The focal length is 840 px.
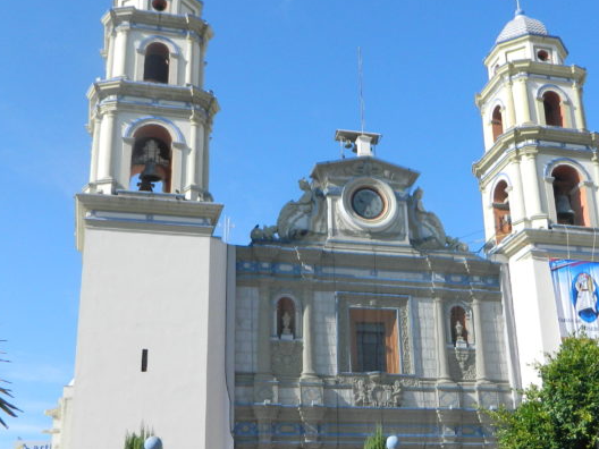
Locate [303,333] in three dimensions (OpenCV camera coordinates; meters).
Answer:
(0.11, 2.84, 21.79)

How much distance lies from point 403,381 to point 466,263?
4.07m

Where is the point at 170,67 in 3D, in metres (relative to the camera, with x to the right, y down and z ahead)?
(-3.63, -4.44, 24.15)

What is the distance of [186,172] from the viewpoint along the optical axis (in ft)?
73.4

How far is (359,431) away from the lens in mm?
20906

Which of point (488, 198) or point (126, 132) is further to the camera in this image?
point (488, 198)

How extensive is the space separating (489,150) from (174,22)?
10373 millimetres

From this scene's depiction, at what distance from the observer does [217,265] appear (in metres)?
21.6

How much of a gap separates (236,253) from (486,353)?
733cm

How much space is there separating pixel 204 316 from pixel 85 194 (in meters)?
4.26

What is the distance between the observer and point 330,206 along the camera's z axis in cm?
2382

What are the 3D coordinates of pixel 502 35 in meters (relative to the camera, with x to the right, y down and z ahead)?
(6.81, -6.34, 28.15)

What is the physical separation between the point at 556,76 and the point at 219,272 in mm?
12890

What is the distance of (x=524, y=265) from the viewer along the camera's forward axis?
2321 centimetres

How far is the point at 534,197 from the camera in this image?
24.1 m

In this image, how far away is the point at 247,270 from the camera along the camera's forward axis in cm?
2224

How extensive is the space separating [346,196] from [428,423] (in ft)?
22.1

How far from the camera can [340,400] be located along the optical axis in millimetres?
21179

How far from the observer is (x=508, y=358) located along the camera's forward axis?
22901mm

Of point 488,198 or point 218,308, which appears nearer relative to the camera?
point 218,308
